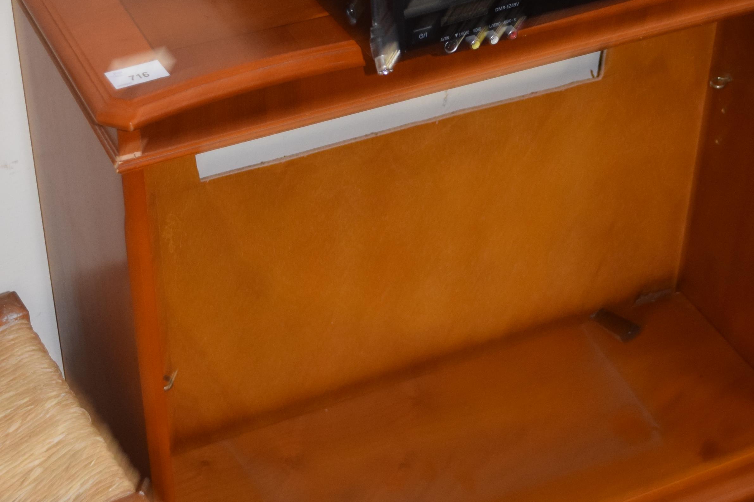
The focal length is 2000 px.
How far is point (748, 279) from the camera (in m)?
1.838
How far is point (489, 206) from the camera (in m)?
1.754
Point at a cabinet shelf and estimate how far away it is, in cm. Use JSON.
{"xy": [461, 469], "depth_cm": 174.0}
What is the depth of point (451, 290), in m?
1.793
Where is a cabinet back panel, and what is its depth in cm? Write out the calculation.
Position in the image: (424, 236)
Opposite edges: (168, 334), (698, 133)
Apparent size = sqrt((698 - 168)**2 + (334 - 133)**2) = 567 px
Physical size ~ 49.1 cm
Depth = focal length * physical size / apparent size = 2000 * 49.1 / 567 = 173.2 cm
